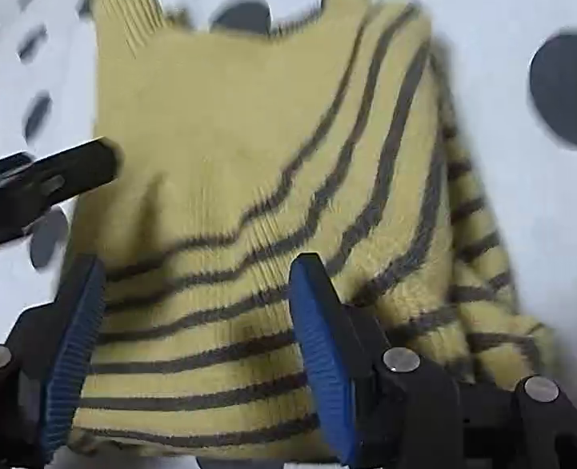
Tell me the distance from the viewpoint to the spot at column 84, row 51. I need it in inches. 19.3in from the camera.
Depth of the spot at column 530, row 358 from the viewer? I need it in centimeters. Estimated at 17.4cm.
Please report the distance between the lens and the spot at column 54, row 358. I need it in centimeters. It's roughly 7.8cm from the lens.
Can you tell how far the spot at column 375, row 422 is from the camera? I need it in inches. I'd say 3.0in.
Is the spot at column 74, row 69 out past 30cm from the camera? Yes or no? yes
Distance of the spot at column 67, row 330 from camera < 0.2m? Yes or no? yes
